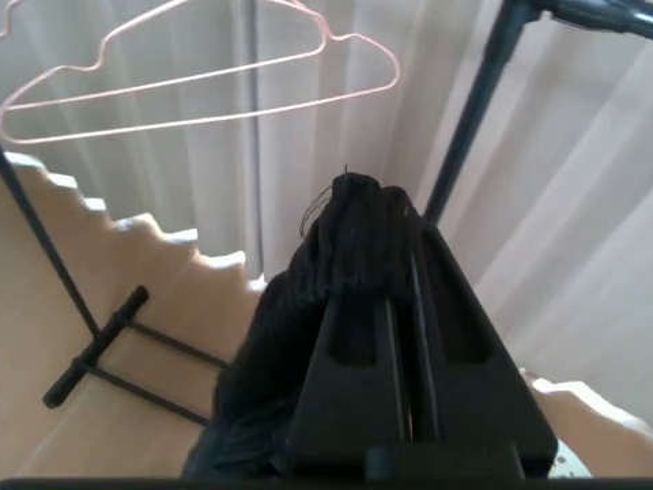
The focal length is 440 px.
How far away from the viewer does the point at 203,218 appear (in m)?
1.370

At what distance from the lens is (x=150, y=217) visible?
164.2 centimetres

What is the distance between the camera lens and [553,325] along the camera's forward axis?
3.751ft

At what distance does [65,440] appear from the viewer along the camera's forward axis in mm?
1190

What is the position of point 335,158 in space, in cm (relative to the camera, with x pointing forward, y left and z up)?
(100.5, -2.2, 19.6)

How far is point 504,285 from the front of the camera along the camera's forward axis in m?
1.115

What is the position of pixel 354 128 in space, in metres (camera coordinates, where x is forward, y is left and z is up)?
(0.938, -0.061, 0.248)

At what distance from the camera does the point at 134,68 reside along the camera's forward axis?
1085 millimetres

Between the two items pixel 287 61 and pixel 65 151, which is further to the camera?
pixel 65 151

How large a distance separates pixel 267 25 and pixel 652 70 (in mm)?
646

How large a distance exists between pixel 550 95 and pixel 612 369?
33.53 inches

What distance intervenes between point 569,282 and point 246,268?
923 millimetres

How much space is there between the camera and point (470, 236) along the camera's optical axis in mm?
1042

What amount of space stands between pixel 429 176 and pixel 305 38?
0.372 m

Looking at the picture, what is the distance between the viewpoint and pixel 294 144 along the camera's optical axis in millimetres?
1038

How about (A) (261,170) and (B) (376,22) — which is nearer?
(B) (376,22)

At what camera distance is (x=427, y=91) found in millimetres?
817

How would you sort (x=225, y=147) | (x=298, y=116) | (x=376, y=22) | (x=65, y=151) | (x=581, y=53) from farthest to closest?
(x=65, y=151) > (x=225, y=147) > (x=298, y=116) > (x=376, y=22) > (x=581, y=53)

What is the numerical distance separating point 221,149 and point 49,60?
1.625ft

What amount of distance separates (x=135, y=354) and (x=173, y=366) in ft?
0.393

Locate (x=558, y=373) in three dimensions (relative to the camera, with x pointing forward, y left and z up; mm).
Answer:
(1290, -704, -390)

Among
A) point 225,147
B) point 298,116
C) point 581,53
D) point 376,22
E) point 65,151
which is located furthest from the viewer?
point 65,151

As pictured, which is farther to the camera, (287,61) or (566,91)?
(287,61)
